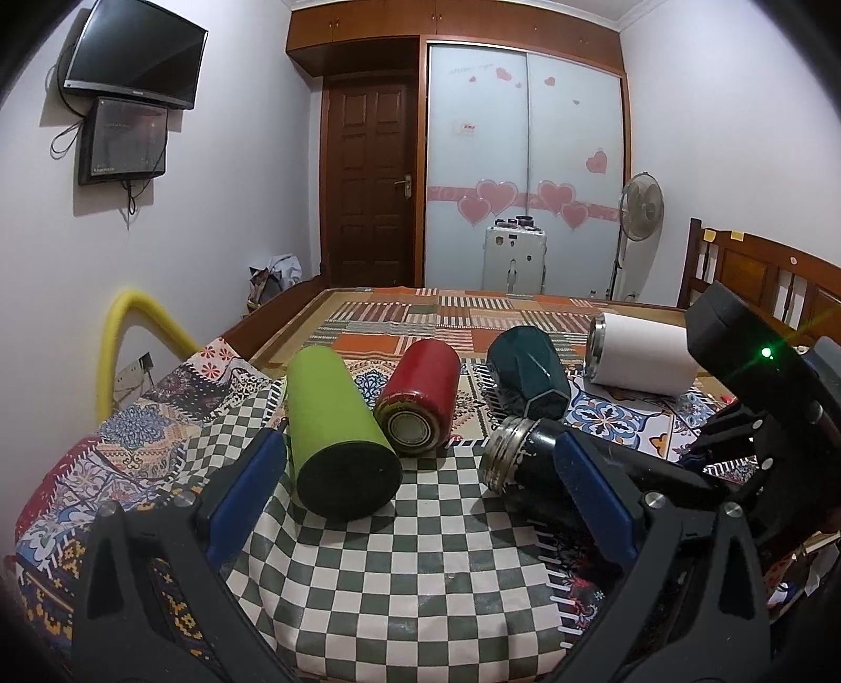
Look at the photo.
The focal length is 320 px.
Q1. Suppose a toss meant for the white cup at (638, 360) hit the green cup at (337, 436) instead. Did it go wide to the right or left of the target, as seen by the camera?
A1. left

Q2. Pulling the white cup at (638, 360) to centre it in the picture: is the trailing edge its right or left side?
A2. right

Q3. To separate the green cup at (337, 436) from the black cup at (520, 463) by inserting the gripper between them, on which side of the green cup at (337, 436) does it enter in the image, right or left?
A3. right

